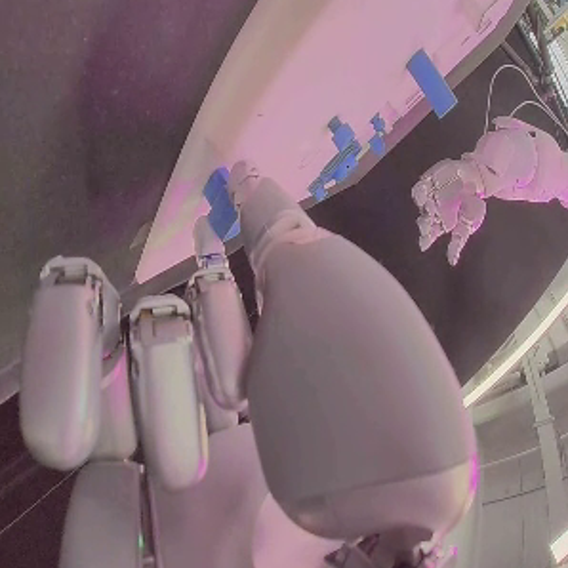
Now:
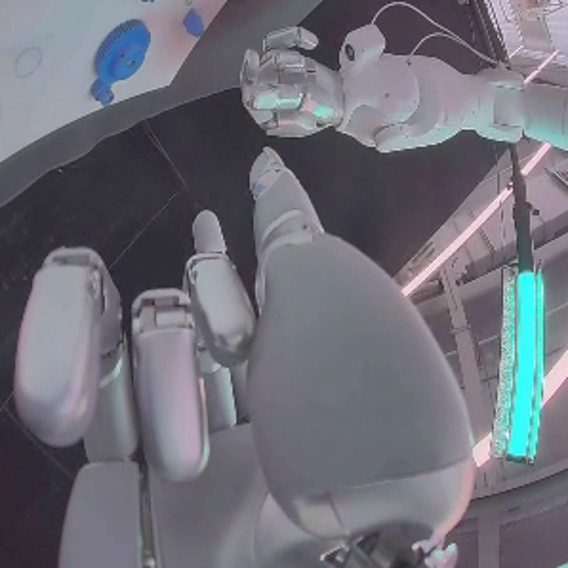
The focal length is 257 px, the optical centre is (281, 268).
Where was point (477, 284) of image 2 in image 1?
[560, 373]
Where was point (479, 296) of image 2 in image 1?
[562, 385]
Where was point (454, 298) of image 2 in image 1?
[537, 390]
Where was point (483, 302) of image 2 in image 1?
[566, 391]
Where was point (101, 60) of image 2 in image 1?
[334, 166]
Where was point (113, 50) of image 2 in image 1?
[343, 161]
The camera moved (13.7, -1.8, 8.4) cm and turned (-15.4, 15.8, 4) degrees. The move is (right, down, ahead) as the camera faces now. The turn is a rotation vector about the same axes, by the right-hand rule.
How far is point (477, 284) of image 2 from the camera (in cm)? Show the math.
Same point in image 1: (560, 373)
Lens distortion: too large to triangulate
Estimated depth ≈ 251.4 cm
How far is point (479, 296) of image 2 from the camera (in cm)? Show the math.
Same point in image 1: (562, 385)
Lens distortion: too large to triangulate
Estimated depth ≈ 246.4 cm
